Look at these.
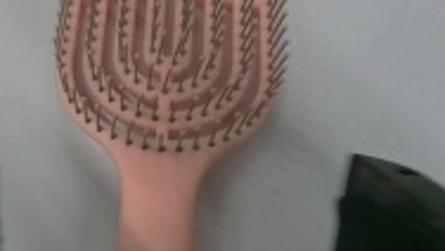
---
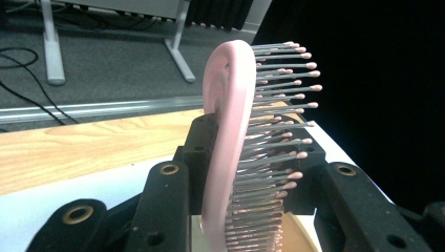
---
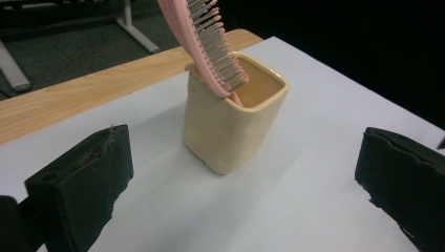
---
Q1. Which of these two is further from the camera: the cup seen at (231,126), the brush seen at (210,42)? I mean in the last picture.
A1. The cup

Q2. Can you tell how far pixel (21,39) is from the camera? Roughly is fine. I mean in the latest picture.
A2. Approx. 135 centimetres

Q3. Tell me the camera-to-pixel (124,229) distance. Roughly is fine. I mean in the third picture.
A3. Approx. 21 centimetres

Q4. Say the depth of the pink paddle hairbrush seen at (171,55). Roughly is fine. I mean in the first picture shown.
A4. Approx. 16 centimetres

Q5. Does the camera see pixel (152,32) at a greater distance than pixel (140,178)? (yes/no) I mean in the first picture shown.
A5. Yes

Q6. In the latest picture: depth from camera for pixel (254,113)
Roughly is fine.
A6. Approx. 19 centimetres

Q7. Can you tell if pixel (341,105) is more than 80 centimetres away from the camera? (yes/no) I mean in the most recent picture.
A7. No

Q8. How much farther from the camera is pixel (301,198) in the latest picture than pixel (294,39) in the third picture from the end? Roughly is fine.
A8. 9 centimetres

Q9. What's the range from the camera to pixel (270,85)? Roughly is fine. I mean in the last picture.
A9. Approx. 25 centimetres

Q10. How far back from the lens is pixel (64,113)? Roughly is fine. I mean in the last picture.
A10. Approx. 31 centimetres

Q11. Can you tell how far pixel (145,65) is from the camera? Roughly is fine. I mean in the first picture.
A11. Approx. 16 centimetres

